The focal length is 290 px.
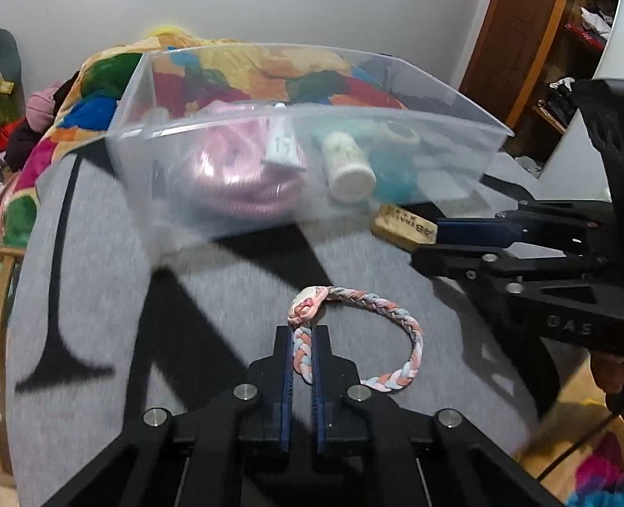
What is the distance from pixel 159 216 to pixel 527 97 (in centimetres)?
153.2

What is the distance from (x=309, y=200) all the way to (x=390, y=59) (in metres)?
0.215

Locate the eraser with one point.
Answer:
[404, 227]

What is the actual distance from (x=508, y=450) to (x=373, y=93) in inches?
13.06

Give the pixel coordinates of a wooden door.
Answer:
[514,25]

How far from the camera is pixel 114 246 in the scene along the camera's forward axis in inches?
5.40

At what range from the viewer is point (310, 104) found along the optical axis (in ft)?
0.886

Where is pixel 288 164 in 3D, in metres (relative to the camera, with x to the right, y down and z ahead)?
(-0.011, -0.041, 0.132)

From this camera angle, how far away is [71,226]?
139 mm

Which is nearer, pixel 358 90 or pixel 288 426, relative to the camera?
pixel 288 426

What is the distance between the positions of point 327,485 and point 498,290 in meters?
0.104

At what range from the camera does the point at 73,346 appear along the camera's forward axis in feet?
0.322

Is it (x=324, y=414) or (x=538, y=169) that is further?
(x=538, y=169)

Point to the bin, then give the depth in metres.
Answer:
(190,192), 0.120 metres

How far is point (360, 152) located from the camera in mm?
143

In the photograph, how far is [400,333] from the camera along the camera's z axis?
135mm

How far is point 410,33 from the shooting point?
152.4 cm

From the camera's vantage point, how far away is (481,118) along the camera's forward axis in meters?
0.194

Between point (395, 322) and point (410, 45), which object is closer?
point (395, 322)

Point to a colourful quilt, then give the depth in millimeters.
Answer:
(228,73), 211 millimeters

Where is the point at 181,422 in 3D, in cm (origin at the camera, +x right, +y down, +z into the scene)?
(-3.5, 4.5, 6.3)
